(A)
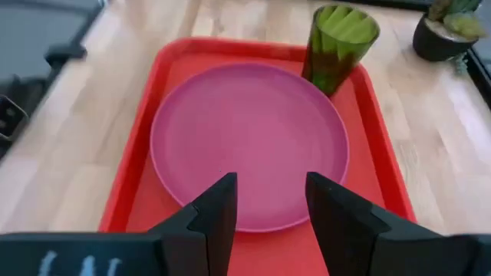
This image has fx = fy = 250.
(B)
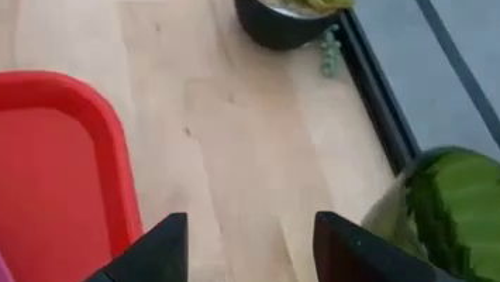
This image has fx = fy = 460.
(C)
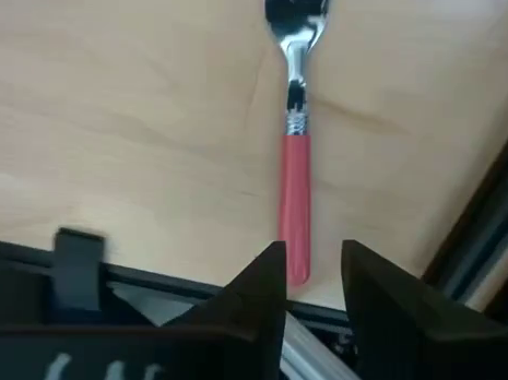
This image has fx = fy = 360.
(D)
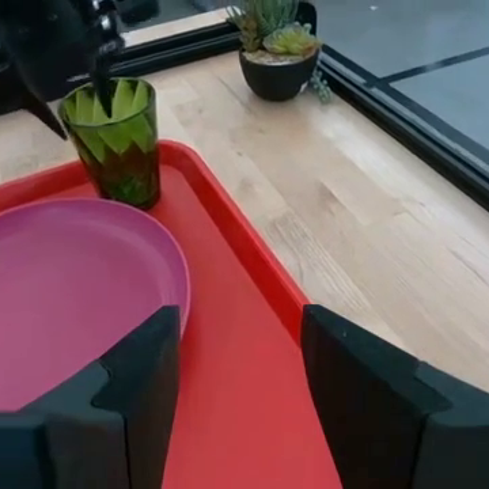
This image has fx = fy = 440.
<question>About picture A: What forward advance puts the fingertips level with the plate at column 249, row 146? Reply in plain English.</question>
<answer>Ignoring sideways offset, the plate at column 249, row 146 is ahead of the fingertips along the tool axis by 8.7 in.</answer>
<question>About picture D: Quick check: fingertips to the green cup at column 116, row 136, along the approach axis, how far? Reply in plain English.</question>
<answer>For the fingertips to be even with the green cup at column 116, row 136, the arm must advance 11.9 in.</answer>
